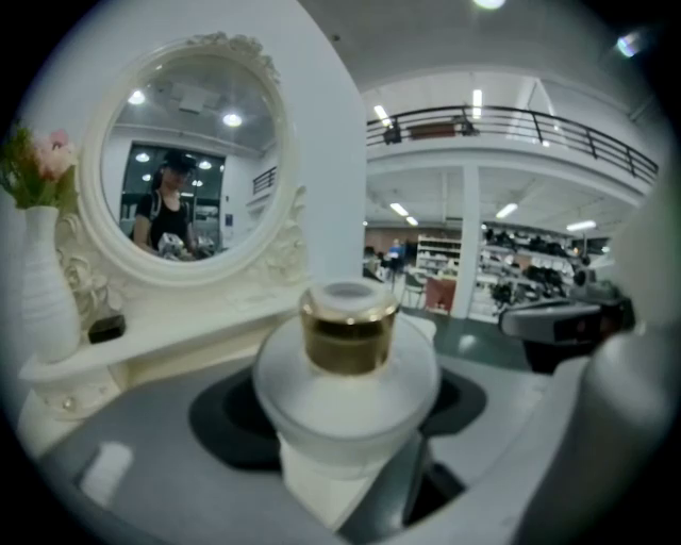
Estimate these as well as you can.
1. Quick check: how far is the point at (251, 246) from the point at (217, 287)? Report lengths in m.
Around 0.127 metres.
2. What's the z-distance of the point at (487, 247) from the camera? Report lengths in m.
Around 1.959 metres.
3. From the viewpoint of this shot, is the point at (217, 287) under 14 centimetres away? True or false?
False.
